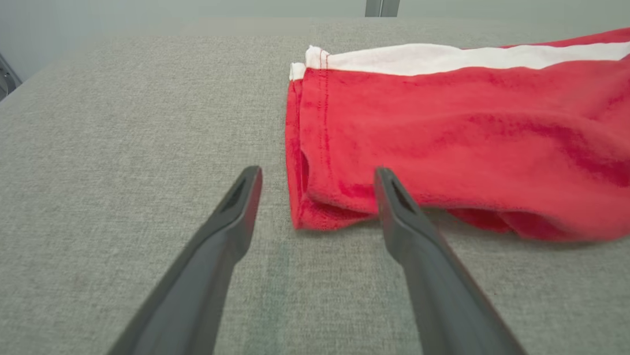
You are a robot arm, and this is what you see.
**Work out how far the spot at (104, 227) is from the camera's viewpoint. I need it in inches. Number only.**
5.7

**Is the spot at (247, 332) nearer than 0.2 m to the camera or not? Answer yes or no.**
yes

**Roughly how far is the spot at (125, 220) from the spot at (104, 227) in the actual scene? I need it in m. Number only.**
0.010

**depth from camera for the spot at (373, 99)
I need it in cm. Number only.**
19.4

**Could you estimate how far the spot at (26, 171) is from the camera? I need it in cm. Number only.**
17.1

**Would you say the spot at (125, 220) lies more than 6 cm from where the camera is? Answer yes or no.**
yes

